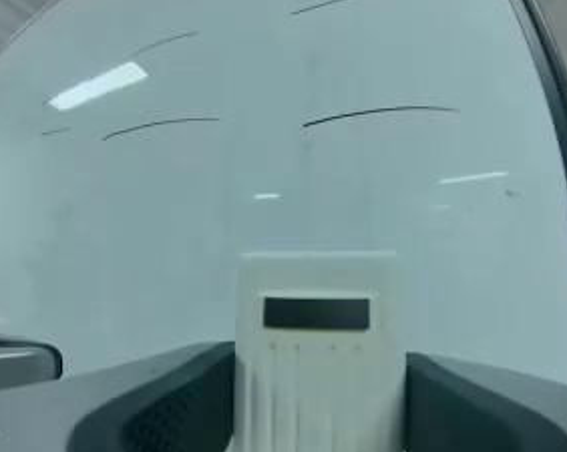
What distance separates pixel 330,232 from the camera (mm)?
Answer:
roughly 181 mm
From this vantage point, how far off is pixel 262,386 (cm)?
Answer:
roughly 8.4 cm
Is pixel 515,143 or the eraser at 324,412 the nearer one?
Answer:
the eraser at 324,412
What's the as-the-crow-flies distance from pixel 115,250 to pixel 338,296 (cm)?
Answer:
roughly 23.4 cm
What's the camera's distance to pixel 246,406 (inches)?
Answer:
roughly 3.4 in
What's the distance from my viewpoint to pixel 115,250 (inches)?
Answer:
roughly 10.0 in
